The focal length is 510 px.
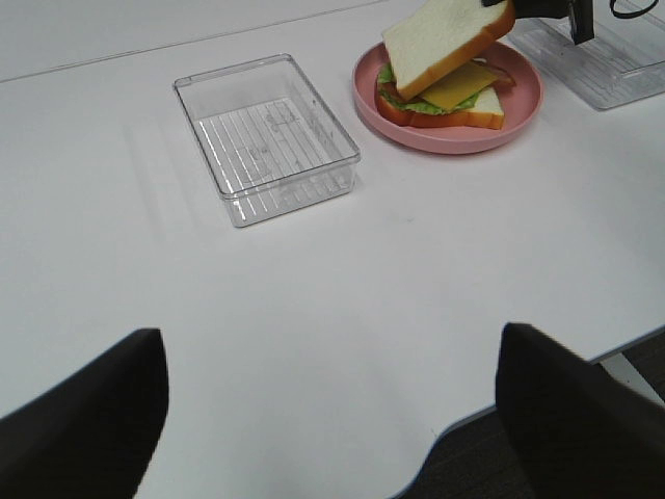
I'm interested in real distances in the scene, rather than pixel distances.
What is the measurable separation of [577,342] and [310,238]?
23.1 cm

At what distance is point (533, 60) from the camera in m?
0.65

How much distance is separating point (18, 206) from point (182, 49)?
0.30 m

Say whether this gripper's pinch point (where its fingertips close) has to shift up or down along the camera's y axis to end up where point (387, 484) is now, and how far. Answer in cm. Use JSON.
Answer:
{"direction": "down", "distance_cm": 13.3}

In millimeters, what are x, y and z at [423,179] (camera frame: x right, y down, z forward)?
(93, -48, 514)

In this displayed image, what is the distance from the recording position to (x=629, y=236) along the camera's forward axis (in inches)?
18.26

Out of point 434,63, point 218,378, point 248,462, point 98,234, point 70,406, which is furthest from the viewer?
point 434,63

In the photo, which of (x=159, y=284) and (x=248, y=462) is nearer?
(x=248, y=462)

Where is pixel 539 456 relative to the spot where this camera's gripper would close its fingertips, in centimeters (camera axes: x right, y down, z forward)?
(4.1, 1.3, -1.9)

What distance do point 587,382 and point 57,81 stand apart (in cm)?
68.1

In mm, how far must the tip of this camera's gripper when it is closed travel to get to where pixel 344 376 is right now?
268

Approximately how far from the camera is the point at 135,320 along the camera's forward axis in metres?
0.41

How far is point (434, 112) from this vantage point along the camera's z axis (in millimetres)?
541

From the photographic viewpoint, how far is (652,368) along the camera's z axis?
1151 mm

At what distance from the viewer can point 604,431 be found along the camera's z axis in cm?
8.0

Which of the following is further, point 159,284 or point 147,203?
point 147,203

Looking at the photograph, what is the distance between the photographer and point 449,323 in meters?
0.41

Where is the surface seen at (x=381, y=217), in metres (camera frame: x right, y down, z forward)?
(0.048, -0.009, 0.480)

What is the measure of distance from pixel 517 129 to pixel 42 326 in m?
0.47

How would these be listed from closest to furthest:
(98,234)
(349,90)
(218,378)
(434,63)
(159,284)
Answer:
(218,378), (159,284), (98,234), (434,63), (349,90)

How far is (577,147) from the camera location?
54.6 cm

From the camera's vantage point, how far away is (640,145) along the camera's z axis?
21.52 inches

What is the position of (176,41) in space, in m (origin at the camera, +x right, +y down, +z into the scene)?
(-0.205, -0.247, 0.686)

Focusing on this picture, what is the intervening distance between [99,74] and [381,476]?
0.56m

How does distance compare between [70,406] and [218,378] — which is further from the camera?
[218,378]

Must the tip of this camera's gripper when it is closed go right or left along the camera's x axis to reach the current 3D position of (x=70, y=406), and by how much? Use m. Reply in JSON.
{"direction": "left", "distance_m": 0.042}

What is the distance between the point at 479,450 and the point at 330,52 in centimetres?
82.0
